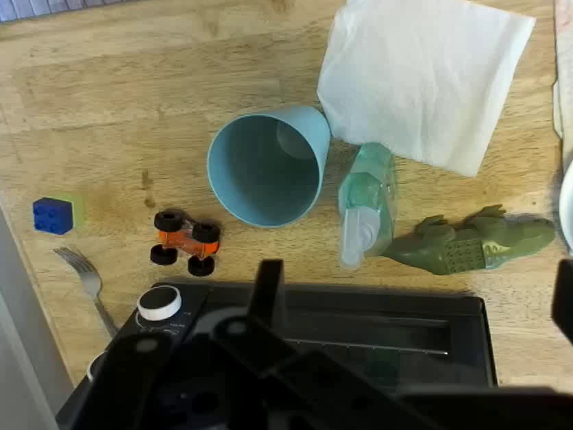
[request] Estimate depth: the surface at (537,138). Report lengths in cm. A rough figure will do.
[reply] 44 centimetres
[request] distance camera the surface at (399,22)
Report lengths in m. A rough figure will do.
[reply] 0.43 metres
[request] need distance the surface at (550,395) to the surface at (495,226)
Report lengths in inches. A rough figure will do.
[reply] 15 inches
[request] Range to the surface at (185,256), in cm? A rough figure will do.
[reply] 59 centimetres
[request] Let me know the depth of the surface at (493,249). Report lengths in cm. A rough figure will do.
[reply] 44 centimetres
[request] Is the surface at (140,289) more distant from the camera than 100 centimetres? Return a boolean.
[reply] False
